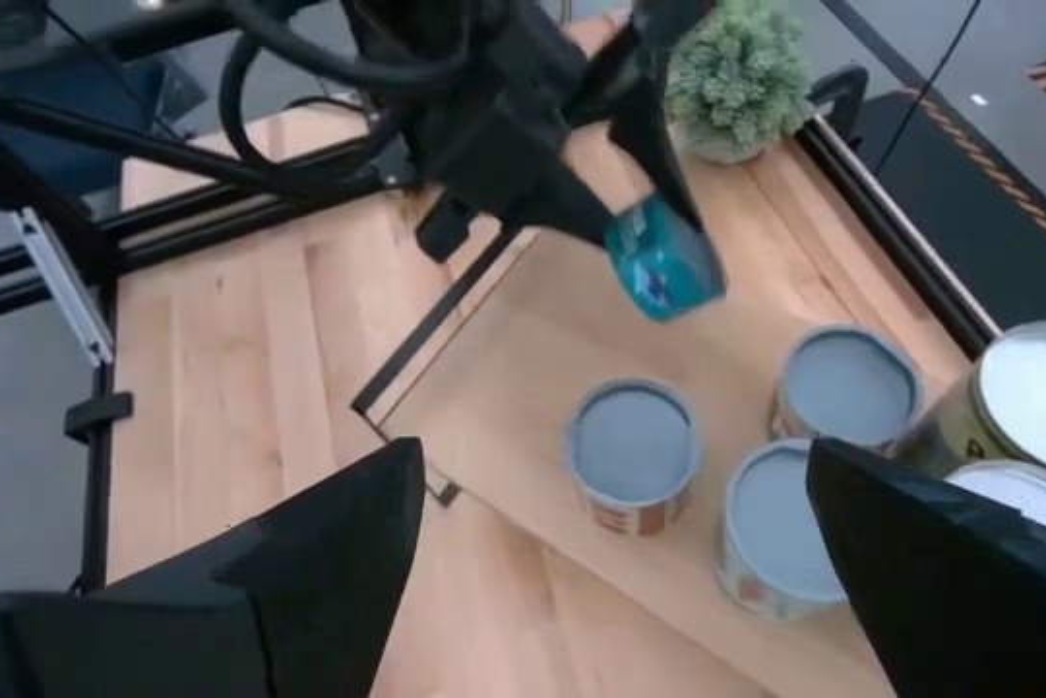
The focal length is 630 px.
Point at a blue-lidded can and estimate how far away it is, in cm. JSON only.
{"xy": [663, 254], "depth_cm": 29.3}
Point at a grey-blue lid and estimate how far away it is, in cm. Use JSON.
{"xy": [849, 386], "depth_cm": 30.4}
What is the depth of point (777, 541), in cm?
24.6
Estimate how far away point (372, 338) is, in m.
0.59
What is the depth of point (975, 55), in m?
1.91
